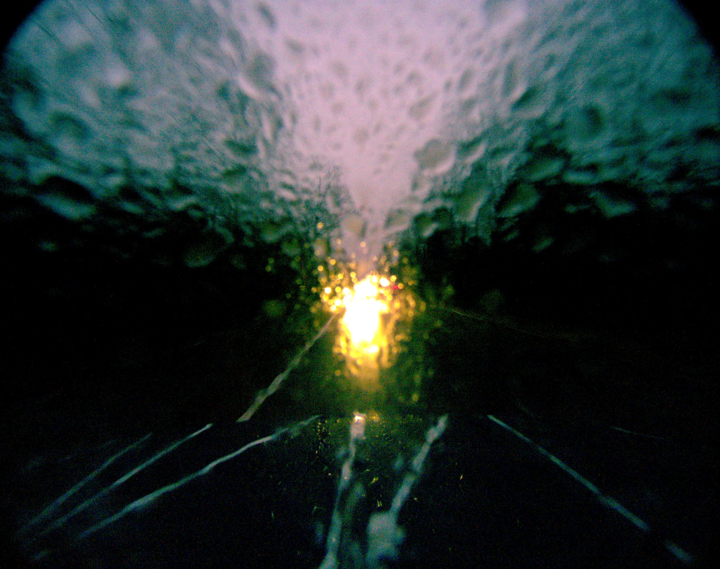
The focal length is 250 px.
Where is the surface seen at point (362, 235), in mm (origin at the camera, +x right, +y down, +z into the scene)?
(86, -8571, 41519)

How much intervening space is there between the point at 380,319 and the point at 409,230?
50515 millimetres

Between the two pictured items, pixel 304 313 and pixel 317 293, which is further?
pixel 317 293

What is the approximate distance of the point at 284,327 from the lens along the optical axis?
1099cm

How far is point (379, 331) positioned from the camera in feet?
30.3

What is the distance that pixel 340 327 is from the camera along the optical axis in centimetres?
1019

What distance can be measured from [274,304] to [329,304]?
16.4 feet

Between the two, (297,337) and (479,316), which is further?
(479,316)

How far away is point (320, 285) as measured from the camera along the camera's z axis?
66417mm

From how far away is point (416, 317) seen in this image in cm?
1246

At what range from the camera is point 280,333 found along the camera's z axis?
965cm

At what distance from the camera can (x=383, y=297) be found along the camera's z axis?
29602 millimetres

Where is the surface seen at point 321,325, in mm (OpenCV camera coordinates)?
(-1722, 1673, 11023)

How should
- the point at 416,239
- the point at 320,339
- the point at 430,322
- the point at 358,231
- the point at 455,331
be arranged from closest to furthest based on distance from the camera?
the point at 320,339, the point at 455,331, the point at 430,322, the point at 358,231, the point at 416,239

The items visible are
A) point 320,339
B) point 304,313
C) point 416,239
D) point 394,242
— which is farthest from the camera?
point 416,239

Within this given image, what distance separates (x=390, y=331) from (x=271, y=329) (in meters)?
5.13

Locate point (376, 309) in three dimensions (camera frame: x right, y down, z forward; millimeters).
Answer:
(987, 1460, 16734)

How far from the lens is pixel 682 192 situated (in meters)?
20.6

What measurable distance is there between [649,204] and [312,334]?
1590 centimetres

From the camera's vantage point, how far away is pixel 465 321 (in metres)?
11.6

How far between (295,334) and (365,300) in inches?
736

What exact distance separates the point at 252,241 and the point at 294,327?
15.2 meters
